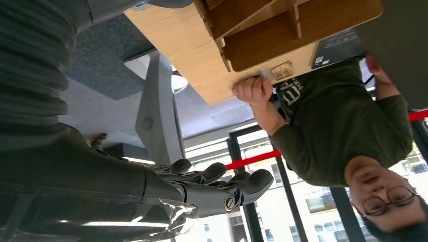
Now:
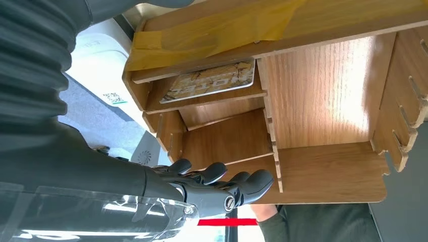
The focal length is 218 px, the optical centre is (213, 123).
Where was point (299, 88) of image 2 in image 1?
out of view
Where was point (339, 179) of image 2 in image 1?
[345, 15]
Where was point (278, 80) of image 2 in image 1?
out of view
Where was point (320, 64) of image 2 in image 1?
out of view
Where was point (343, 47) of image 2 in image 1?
out of view
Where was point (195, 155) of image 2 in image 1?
[226, 25]
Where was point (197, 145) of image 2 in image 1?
[225, 18]
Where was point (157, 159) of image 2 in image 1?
[161, 121]
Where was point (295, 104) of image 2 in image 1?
out of view
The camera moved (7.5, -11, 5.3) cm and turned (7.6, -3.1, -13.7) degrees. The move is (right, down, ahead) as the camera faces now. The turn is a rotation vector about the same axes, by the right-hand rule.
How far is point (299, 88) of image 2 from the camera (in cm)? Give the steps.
Match in image 1: out of view, so can't triangulate
Estimated depth ≈ 20.0 cm
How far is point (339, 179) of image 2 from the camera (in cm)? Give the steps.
Match in image 1: (345, 15)
Lens distortion: small
Without the rotation = (345, 15) rotated by (-7.6, 3.1, 13.7) degrees = (374, 80)
Shift in y = 80 − 179 = -99 px
Pixels from centre = 80 − 123 = -43 px
Depth = (focal length × move down − pixels from centre × move ahead) ÷ shift = (218 × (-11) − (-43) × 5.3) ÷ (-99) = (-2398 − (-227.9)) ÷ (-99) = -2170.1 ÷ (-99) = 21.9 cm
